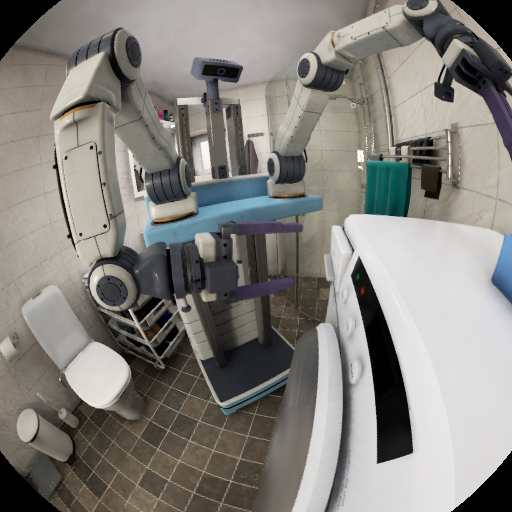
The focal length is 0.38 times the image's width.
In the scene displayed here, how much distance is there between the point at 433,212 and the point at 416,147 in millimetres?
263

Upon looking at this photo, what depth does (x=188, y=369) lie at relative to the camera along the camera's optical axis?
3.866 ft

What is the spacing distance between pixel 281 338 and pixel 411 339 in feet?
3.88

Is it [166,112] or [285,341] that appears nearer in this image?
[285,341]

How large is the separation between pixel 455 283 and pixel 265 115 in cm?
203.9

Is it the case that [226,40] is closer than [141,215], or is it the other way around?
[226,40]

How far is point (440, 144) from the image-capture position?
1.270ft

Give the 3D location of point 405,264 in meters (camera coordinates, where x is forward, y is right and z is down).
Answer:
(0.140, 0.136, 0.008)

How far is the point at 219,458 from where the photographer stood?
1.972 feet

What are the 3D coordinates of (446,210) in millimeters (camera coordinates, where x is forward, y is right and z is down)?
(436, 675, -161)

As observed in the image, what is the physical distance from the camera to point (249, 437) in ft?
2.38

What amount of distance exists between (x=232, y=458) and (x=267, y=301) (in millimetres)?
910

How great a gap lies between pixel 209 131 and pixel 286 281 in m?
0.54

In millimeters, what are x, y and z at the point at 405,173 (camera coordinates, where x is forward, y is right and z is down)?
(527, 559, -308)

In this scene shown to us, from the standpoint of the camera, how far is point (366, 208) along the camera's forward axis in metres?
0.79

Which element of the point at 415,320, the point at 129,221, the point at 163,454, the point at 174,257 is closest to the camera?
the point at 415,320

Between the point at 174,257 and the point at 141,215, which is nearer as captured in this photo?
the point at 174,257

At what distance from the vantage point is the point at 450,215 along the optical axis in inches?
16.34

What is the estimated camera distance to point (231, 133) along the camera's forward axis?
0.62 metres

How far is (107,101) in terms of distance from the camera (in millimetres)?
111

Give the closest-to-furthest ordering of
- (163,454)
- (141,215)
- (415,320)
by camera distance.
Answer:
1. (415,320)
2. (163,454)
3. (141,215)

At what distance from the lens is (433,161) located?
18.19 inches

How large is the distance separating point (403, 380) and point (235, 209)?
0.46 m
